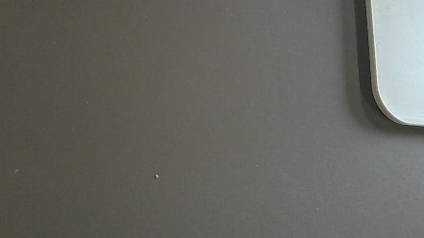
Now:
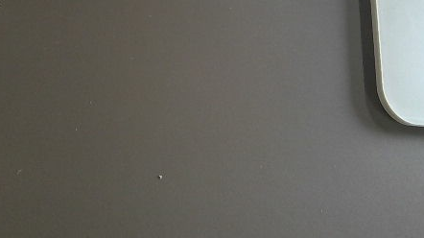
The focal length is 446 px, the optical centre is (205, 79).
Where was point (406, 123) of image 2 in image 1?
[400, 122]
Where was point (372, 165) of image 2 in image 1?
[367, 164]
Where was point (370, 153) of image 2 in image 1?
[366, 152]
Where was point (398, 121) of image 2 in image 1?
[393, 120]
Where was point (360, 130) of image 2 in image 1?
[355, 129]
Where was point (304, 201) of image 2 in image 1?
[300, 199]
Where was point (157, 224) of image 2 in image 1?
[154, 223]
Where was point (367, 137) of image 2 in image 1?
[363, 136]
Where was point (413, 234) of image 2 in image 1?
[409, 233]
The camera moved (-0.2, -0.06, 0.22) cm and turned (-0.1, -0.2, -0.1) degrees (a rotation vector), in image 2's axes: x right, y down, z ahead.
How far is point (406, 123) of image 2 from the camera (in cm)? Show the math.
Match in image 1: (400, 122)
Lens distortion: small
With the camera's turn undone = (400, 122) rotated by (0.1, 0.2, 0.1) degrees = (402, 122)
Disparity in x = 402 - 406 = -4 px, too small to triangulate
Depth ≈ 41.2 cm
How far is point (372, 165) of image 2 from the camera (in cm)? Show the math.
Match in image 1: (367, 164)
Lens distortion: small
With the camera's turn undone = (367, 164) rotated by (0.1, 0.2, 0.1) degrees = (369, 164)
Disparity in x = 369 - 372 = -3 px, too small to triangulate
Depth ≈ 40.2 cm
